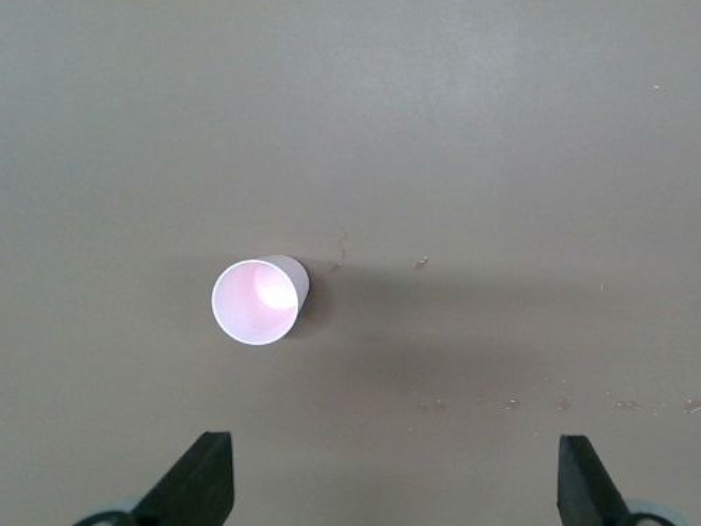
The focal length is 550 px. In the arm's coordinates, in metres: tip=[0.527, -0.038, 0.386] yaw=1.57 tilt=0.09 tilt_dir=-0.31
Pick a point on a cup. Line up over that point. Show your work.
Cup: at (260, 295)
Spot straight below the gripper: (434, 231)
Error right in the image ≈ -0.177 m
Error up in the image ≈ -0.062 m
Image right, in the arm's axes = (cos(yaw), sin(yaw)) = (cos(1.57), sin(1.57)) = (0.001, 1.000)
Image up, in the arm's axes = (-sin(yaw), cos(yaw)) = (-1.000, 0.001)
Move = error right · image right + error up · image up = -0.177 · (0.001, 1.000) + (-0.062) · (-1.000, 0.001) = (0.062, -0.177) m
Goal = tip + move = (0.527, -0.038) + (0.062, -0.177) = (0.589, -0.215) m
Length of the move = √(0.062² + (-0.177)²) = 0.188 m
Already lined up (within 0.02 m)? 0.188 ≥ 0.02, so no
